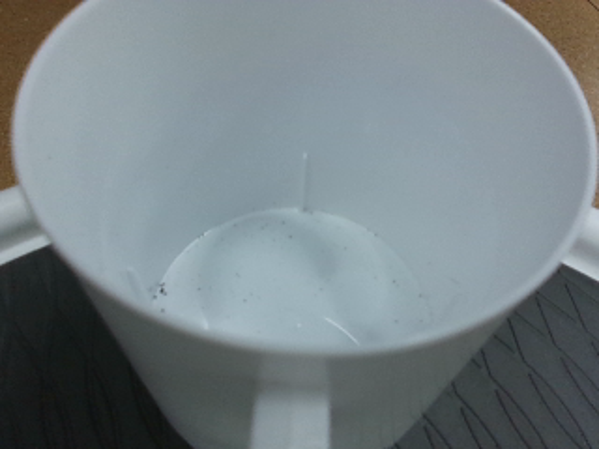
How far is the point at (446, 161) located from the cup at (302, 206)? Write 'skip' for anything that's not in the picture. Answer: Approximately 46 mm.
